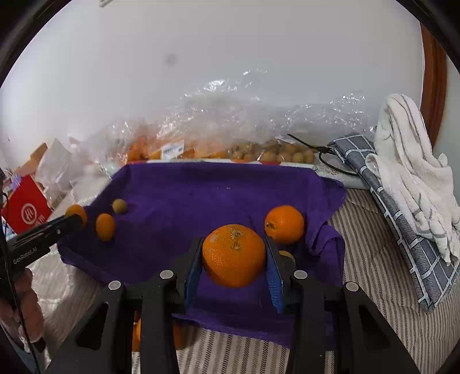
The big mandarin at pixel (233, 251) is fixed. To meet it, should the purple towel at pixel (176, 201) go farther from the camera or closer to the camera? Reply with one of those two words.
closer

Considering only width, is the big mandarin too wide to pass between fingers opened to 60 mm?
nope

